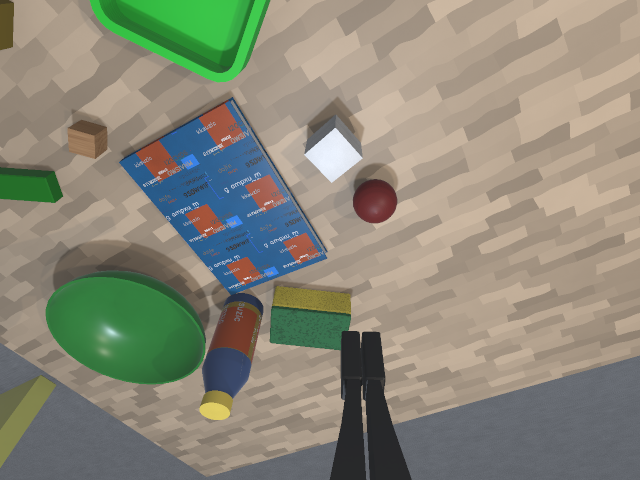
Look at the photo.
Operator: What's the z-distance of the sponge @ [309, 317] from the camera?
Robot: 449 mm
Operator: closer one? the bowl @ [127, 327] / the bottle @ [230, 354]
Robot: the bottle
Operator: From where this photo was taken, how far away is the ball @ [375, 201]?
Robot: 360 mm
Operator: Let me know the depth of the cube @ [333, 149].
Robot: 337 mm
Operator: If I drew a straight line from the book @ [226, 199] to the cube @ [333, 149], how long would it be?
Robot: 127 mm
